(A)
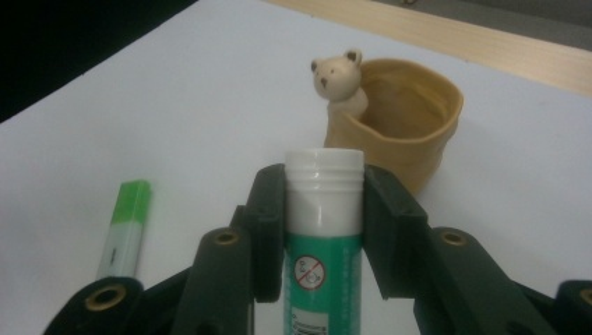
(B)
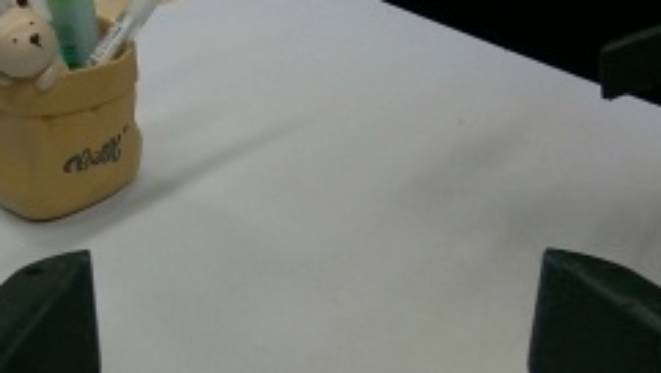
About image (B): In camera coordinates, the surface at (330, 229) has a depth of 32.3 centimetres.
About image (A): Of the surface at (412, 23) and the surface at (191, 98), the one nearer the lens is the surface at (191, 98).
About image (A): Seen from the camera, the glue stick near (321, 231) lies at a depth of 7.3 centimetres.
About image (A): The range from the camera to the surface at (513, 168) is 22.6 centimetres.
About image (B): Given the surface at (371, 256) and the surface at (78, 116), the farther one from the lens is the surface at (371, 256).
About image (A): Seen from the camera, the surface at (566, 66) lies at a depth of 30.6 centimetres.
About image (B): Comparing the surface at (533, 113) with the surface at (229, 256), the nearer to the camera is the surface at (229, 256).
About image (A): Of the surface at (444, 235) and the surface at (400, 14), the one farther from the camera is the surface at (400, 14).
